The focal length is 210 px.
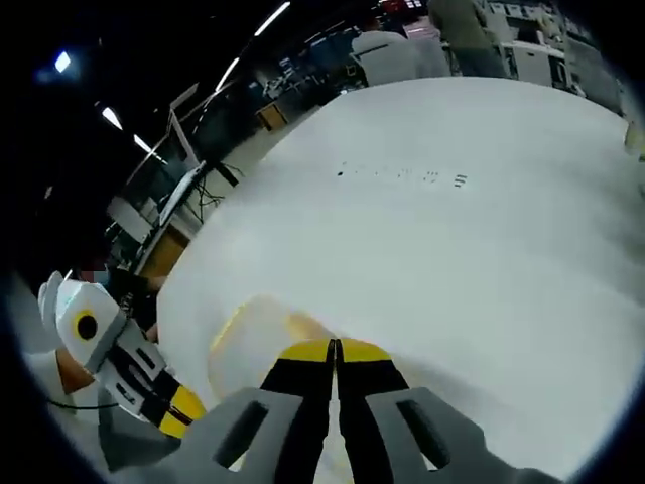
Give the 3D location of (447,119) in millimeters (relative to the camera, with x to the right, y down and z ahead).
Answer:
(239, -255, 328)

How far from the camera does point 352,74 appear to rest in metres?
3.595

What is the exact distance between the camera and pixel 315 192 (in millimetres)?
380

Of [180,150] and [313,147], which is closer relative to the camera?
[313,147]

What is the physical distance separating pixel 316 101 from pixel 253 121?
165.1 centimetres

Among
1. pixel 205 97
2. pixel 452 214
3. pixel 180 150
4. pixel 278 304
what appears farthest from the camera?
pixel 205 97

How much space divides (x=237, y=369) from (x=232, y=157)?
537.1 cm

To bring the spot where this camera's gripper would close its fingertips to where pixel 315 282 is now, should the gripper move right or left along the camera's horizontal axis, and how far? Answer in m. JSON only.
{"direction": "left", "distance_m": 0.028}

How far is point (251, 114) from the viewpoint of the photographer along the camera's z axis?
431.5cm

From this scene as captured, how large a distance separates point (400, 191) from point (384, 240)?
84mm

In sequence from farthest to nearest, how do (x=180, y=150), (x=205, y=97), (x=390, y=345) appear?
(x=205, y=97), (x=180, y=150), (x=390, y=345)

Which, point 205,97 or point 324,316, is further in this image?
point 205,97

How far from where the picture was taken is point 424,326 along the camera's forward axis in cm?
16.5

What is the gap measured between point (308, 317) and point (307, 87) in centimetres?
550.8

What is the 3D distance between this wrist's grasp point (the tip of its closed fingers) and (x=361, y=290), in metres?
0.094

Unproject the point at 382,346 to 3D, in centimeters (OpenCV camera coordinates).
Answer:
(4.8, 9.2, 17.3)

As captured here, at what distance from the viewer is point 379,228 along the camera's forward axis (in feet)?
0.840

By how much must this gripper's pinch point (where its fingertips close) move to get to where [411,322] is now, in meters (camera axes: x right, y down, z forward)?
(0.062, 0.014, 0.046)

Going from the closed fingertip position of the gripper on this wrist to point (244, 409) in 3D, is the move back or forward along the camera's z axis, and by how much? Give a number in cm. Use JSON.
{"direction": "back", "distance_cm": 8.2}

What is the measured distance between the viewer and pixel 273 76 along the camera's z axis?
392.5 centimetres

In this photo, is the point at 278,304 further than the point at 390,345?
Yes

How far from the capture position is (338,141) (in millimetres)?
483

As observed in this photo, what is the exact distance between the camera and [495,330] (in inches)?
5.01

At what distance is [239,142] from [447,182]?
18.096ft

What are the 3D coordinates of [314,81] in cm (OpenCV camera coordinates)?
(-35.3, -387.1, 393.2)

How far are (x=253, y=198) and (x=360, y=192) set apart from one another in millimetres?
331

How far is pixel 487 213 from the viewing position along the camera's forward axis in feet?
0.619
